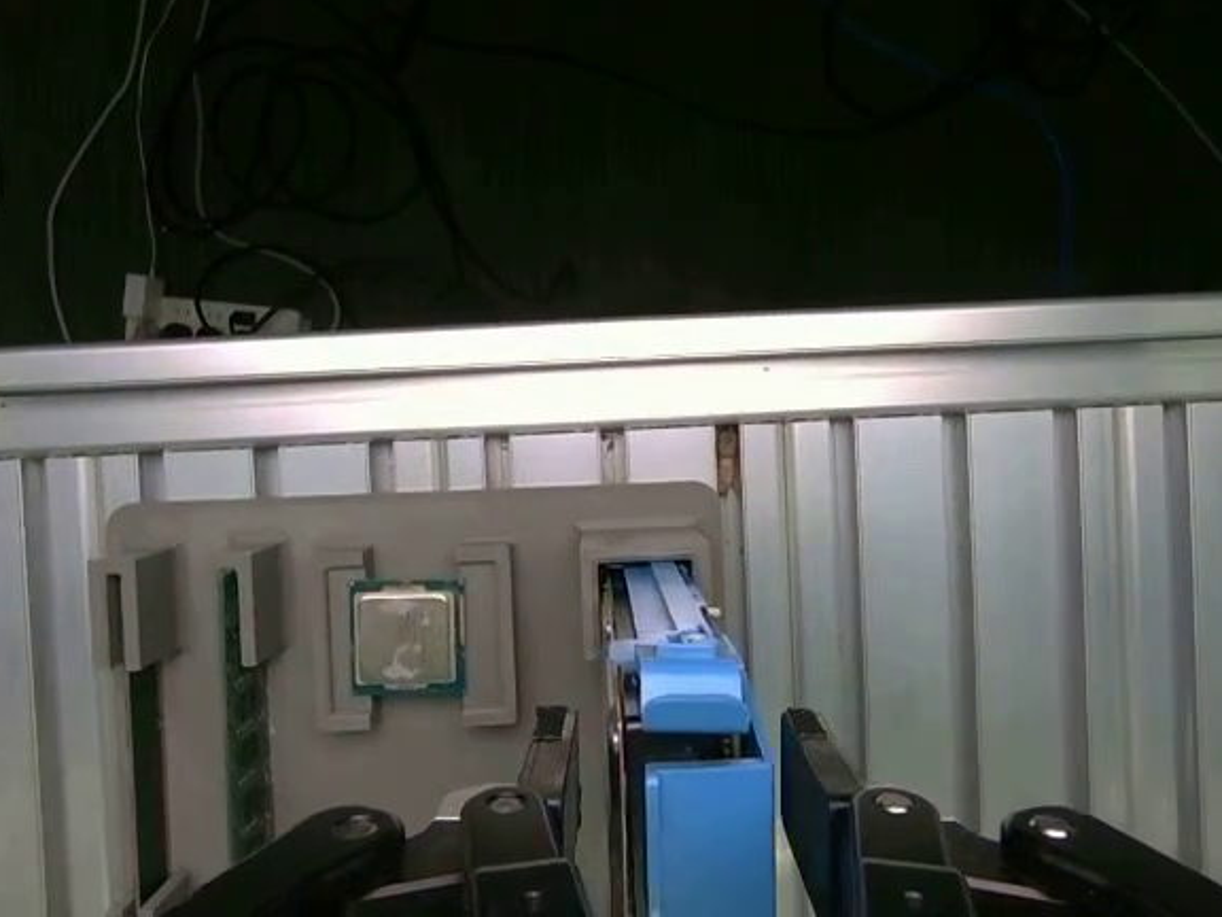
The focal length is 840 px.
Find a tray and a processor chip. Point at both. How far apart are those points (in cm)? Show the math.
Tray: at (276, 523), depth ≈ 27.9 cm
Processor chip: at (406, 637), depth ≈ 26.9 cm
Gap in the image plane ≈ 5.8 cm
Depth gap = 27.9 - 26.9 = 1.0 cm
Straight-line distance = √(gap in the image plane² + depth gap²) = √(5.8² + 1.0²) = 5.9 cm
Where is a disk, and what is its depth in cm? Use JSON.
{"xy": [703, 822], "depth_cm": 13.2}
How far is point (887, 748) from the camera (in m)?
0.294
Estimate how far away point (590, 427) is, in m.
0.290
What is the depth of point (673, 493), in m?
0.284
